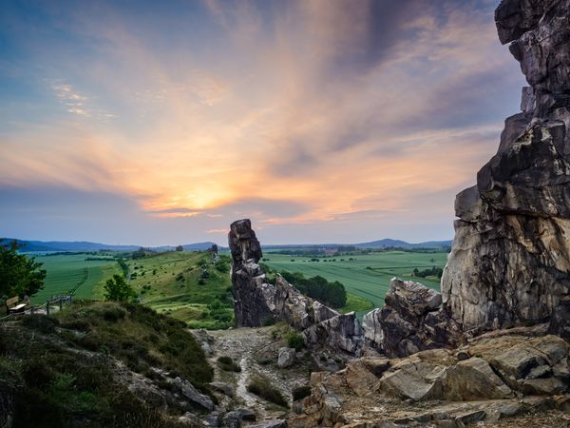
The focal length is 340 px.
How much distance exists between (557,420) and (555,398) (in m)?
2.15

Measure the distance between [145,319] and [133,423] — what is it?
36.0 meters

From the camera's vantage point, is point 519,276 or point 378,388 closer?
point 378,388

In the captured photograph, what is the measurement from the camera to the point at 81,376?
21766 millimetres

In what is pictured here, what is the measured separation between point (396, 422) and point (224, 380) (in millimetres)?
28603

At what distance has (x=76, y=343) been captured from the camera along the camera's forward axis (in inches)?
1204

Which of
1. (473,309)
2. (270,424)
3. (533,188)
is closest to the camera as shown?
(270,424)

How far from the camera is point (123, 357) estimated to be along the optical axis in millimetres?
32062

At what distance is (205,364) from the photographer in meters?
45.7

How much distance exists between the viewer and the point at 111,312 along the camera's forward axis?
46.6m

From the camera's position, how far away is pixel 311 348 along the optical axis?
59812 mm

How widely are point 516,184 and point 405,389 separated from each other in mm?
21928

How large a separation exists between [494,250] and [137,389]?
36545 mm

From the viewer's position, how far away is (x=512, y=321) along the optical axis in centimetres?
3400

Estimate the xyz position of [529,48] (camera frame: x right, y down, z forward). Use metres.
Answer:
(26.98, -18.18, 37.38)

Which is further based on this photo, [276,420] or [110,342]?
[110,342]

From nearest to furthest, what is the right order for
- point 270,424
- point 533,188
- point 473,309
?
1. point 270,424
2. point 533,188
3. point 473,309

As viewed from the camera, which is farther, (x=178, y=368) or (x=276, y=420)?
(x=178, y=368)

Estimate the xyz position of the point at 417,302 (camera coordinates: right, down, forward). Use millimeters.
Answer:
(17416, 11673, 44531)

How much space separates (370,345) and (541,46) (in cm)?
4456

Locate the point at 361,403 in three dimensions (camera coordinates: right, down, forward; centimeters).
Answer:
(561, 1390, 2486)

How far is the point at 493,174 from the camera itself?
34094mm

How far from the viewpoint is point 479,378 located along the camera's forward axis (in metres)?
22.2
